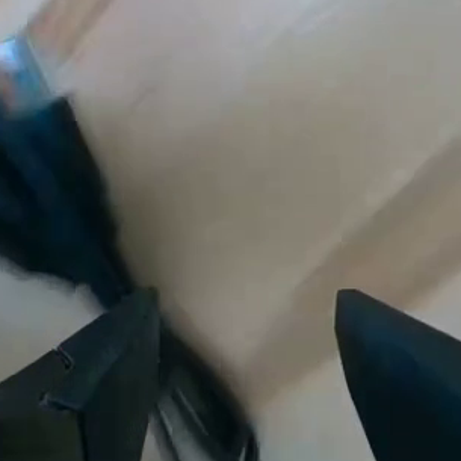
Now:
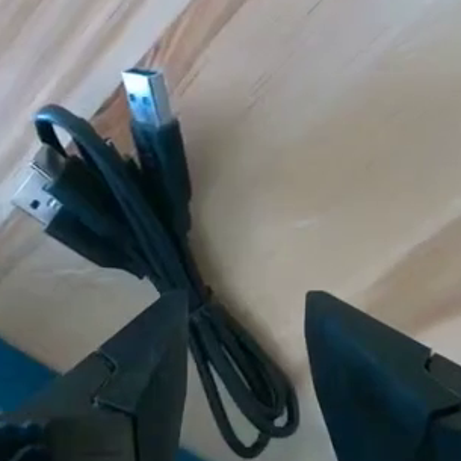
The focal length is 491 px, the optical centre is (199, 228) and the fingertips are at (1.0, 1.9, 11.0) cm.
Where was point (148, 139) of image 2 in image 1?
[34, 123]
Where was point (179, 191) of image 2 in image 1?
[83, 184]
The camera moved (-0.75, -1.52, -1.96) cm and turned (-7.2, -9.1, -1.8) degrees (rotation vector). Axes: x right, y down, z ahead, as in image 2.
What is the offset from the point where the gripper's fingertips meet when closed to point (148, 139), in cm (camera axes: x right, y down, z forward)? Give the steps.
Match in image 1: (34, 123)
Lens distortion: small
Without the rotation = (34, 123) rotated by (7.2, 9.1, 1.8) degrees = (117, 58)
Parallax in y = 58 - 139 = -81 px
Pixels from centre = 58 - 228 = -170 px
Depth = (focal length * move down - pixels from centre * move ahead) / parallax = (491 * (-1.52) - (-170) * (-1.96)) / (-81) = (-746.32 - 333.2) / (-81) = -1079.52 / (-81) = 13.3 cm
Right of the camera = (x - centre x) * depth / focal length = (148 - 199) * 13.3 / 491 = -1.4 cm
Down from the camera = (y - centre y) * depth / focal length = (139 - 228) * 13.3 / 491 = -2.4 cm
Offset = (right, down, depth) - fingertips = (-1.4, -2.4, 13.3) - (1.0, 1.9, 11.0) = (-2.4, -4.3, 2.3) cm
Would the fingertips close on that exact spot? no
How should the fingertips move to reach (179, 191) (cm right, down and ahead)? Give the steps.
Match in image 1: (83, 184)
Lens distortion: small
Without the rotation = (83, 184) rotated by (7.2, 9.1, 1.8) degrees = (164, 120)
Parallax in y = 120 - 191 = -71 px
Pixels from centre = 120 - 228 = -108 px
Depth = (focal length * move down - pixels from centre * move ahead) / parallax = (491 * (-1.52) - (-108) * (-1.96)) / (-71) = (-746.32 - 211.68) / (-71) = -958 / (-71) = 13.5 cm
Right of the camera = (x - centre x) * depth / focal length = (179 - 199) * 13.5 / 491 = -0.5 cm
Down from the camera = (y - centre y) * depth / focal length = (191 - 228) * 13.5 / 491 = -1.0 cm
Offset = (right, down, depth) - fingertips = (-0.5, -1.0, 13.5) - (1.0, 1.9, 11.0) = (-1.5, -2.9, 2.5) cm
Would the fingertips close on that exact spot? no
